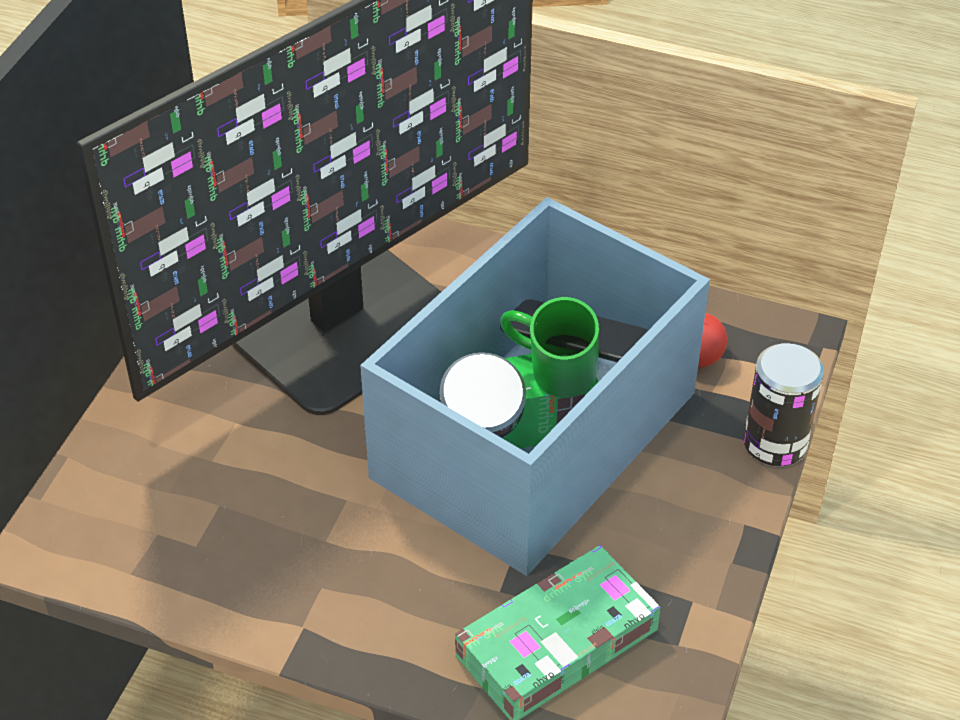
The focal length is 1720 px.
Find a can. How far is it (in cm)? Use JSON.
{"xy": [485, 391], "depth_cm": 168.0}
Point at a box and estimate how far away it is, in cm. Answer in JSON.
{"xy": [556, 633], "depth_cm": 157.8}
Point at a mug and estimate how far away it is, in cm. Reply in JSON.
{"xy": [555, 323], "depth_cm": 170.4}
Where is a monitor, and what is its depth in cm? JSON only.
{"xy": [305, 189], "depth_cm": 170.2}
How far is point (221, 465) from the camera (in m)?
1.76
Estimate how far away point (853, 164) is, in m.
2.01
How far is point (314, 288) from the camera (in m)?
1.80
